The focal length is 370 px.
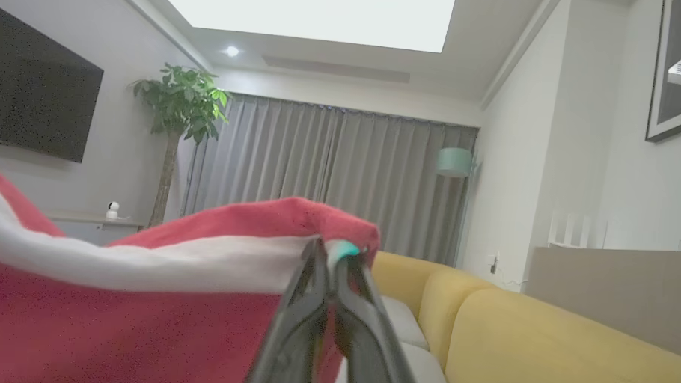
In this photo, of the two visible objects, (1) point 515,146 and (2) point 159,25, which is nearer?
(1) point 515,146

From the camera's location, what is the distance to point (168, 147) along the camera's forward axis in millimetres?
3543

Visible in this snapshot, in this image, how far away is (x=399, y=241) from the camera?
3777 millimetres

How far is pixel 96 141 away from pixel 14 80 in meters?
0.794

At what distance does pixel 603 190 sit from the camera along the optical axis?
1.752 meters

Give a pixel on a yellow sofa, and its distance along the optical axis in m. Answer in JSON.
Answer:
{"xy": [558, 369], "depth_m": 0.647}

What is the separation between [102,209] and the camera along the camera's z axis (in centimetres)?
295.2

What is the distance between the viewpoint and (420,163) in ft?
12.778

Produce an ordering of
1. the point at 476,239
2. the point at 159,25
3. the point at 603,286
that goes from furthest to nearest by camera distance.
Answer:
the point at 159,25, the point at 476,239, the point at 603,286

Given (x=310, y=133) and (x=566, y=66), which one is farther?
(x=310, y=133)

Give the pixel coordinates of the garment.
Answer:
(34,339)

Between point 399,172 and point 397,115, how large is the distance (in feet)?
1.987

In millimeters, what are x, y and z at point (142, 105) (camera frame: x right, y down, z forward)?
(-1775, -767, 3281)

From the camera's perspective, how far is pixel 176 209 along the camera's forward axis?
3.829 metres

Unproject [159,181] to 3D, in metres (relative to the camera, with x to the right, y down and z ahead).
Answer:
(-1.787, -0.099, 3.584)

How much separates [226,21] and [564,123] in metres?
2.944

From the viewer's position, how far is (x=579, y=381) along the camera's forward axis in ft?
1.910

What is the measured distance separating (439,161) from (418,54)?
3.203 feet

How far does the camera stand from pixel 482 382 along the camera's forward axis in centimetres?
99.0

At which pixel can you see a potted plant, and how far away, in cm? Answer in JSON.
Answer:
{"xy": [180, 115], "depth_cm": 336.9}
